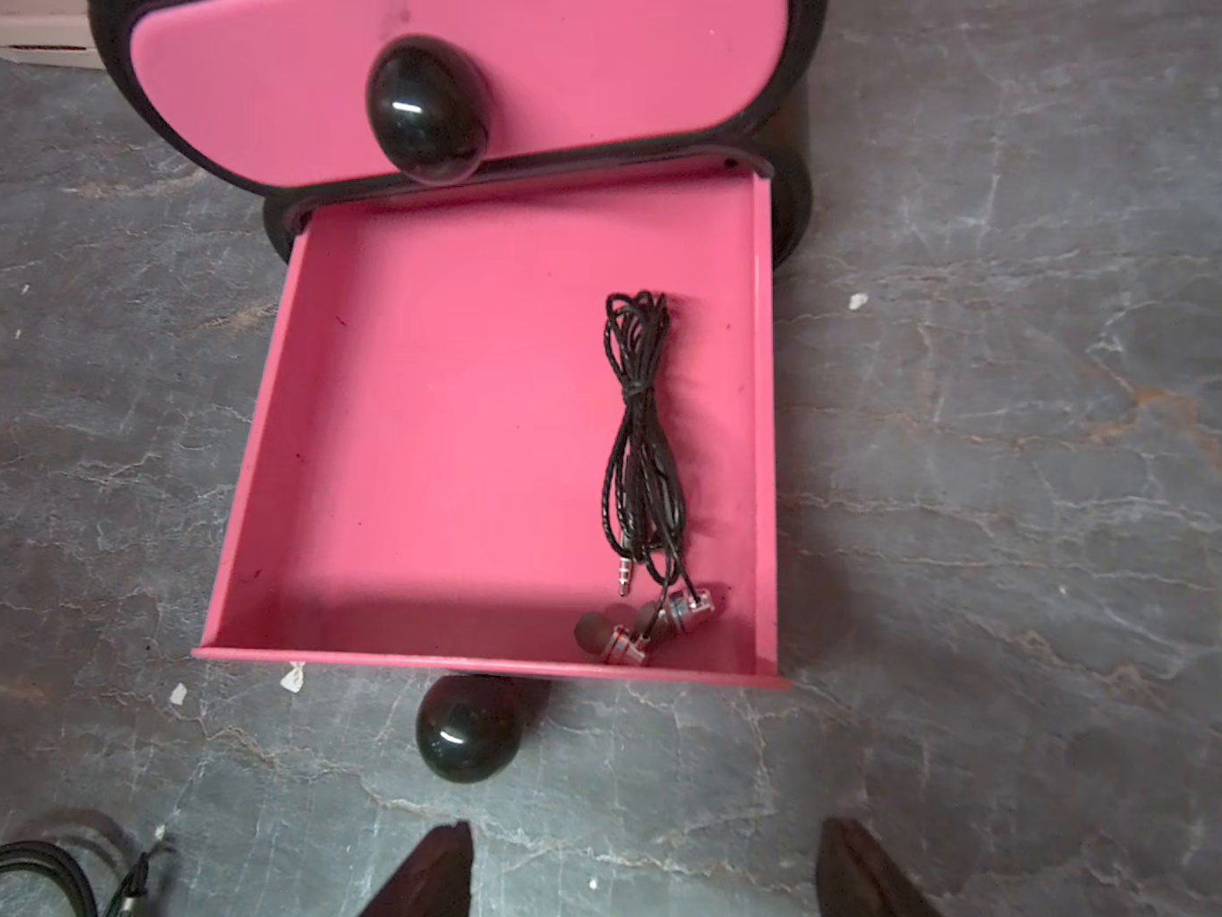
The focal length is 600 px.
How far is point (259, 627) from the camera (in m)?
0.198
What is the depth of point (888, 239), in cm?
22.4
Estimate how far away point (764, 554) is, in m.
0.155
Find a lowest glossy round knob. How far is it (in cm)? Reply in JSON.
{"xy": [426, 97], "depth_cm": 14.4}
